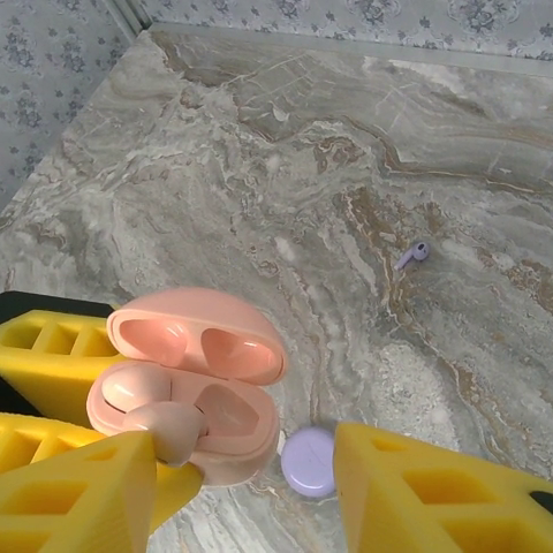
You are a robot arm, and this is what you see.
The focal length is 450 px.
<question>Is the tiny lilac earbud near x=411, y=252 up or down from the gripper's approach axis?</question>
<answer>down</answer>
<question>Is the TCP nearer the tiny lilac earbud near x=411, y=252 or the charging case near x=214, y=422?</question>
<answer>the charging case</answer>
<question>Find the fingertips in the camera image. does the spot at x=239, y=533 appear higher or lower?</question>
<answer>lower</answer>
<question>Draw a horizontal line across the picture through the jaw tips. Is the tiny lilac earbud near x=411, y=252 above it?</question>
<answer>yes</answer>
